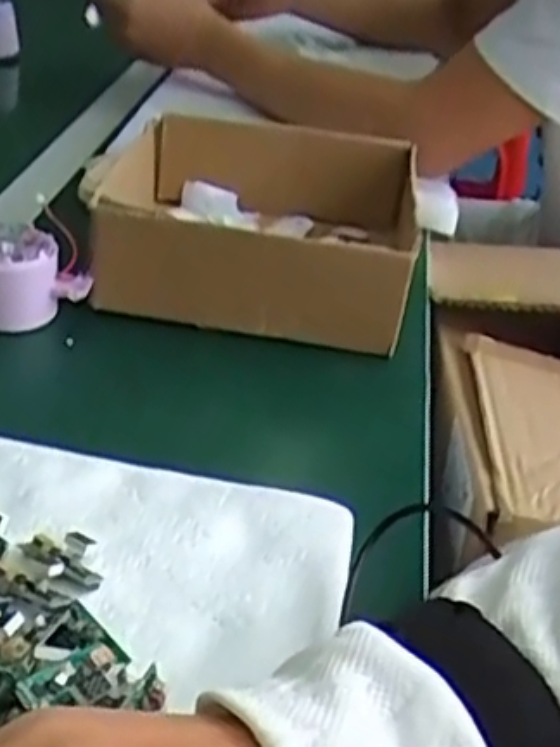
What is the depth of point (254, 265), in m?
0.649
